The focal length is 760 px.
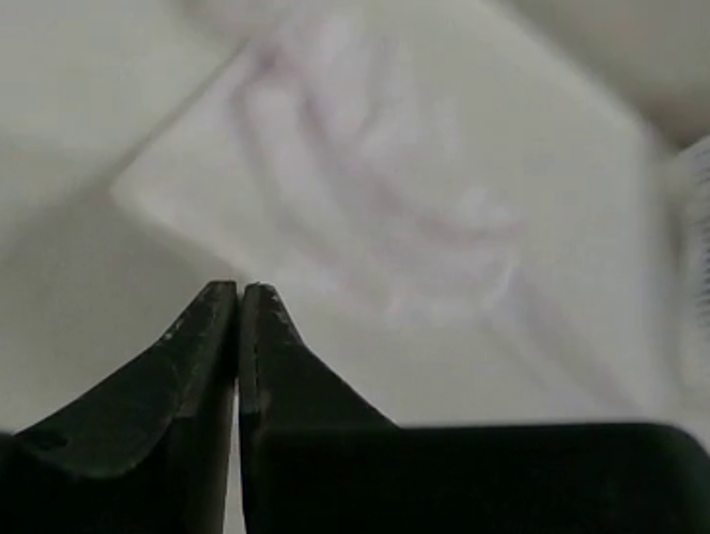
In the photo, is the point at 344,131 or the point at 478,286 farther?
the point at 478,286

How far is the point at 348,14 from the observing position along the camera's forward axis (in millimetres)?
506

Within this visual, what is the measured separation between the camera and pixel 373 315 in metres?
0.467

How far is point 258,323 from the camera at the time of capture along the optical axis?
11.7 cm

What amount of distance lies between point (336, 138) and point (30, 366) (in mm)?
238

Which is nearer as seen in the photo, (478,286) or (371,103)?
(371,103)

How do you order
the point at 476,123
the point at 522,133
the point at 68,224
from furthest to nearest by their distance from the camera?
the point at 522,133 > the point at 476,123 > the point at 68,224

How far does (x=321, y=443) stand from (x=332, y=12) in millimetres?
495

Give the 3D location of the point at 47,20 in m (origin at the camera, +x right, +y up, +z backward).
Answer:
(-0.150, 0.120, -0.348)

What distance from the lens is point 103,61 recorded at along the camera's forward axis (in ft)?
1.202

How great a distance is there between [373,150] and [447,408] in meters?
0.172

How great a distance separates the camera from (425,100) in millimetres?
545

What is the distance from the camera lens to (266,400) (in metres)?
0.087

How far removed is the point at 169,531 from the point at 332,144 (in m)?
0.421

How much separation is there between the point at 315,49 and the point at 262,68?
50 millimetres

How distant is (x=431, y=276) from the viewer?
0.512 meters

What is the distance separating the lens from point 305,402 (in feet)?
0.284

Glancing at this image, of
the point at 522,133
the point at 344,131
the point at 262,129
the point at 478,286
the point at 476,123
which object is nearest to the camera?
the point at 262,129

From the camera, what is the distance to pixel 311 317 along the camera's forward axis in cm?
43.1

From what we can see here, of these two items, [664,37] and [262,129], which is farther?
[664,37]

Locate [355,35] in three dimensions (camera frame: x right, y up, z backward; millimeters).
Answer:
(0, 156, -507)

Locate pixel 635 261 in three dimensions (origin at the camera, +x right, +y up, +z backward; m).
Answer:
(0.250, 0.006, -0.715)

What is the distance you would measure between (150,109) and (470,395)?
280 mm
